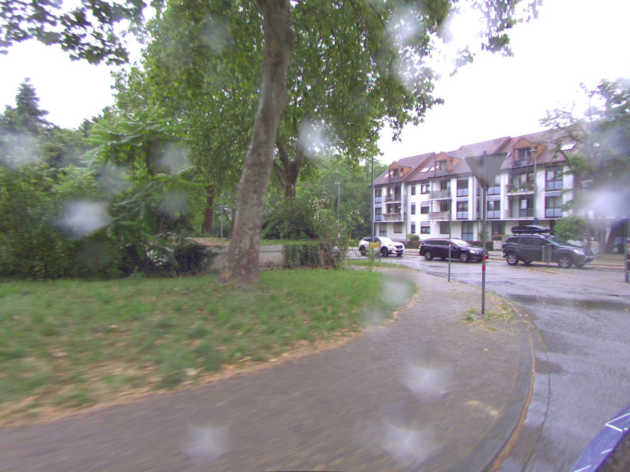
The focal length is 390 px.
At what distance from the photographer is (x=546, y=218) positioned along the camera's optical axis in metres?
42.1

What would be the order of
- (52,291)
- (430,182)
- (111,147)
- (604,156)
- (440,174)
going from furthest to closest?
(430,182) > (440,174) > (604,156) > (111,147) > (52,291)

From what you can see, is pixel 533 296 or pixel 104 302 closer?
pixel 104 302

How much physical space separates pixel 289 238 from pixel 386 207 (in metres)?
44.7

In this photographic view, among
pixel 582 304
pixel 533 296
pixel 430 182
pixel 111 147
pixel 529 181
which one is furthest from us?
pixel 430 182

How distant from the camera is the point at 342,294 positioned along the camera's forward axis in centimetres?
865

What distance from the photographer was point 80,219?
10658mm

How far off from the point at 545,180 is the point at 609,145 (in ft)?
43.3

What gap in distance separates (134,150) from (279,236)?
7.16 m

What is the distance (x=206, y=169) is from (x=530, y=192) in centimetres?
3561

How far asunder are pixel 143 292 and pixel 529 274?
15148 mm

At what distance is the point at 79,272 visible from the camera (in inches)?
426

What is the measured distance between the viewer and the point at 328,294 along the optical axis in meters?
8.20

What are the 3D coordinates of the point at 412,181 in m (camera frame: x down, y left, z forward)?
(-7.54, -13.92, 56.38)

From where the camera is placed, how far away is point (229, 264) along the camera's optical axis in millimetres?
8037

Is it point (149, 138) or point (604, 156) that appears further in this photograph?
point (604, 156)

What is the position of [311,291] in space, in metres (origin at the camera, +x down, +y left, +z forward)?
(1.10, 0.08, 8.06)

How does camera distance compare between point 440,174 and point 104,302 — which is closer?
point 104,302

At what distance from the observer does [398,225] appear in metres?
59.4

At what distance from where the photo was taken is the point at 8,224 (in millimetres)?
9608

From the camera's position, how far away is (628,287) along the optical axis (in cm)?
1198

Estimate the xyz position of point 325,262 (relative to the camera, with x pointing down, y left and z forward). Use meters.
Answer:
(1.03, -0.42, 16.05)

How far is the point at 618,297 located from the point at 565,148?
94.5ft
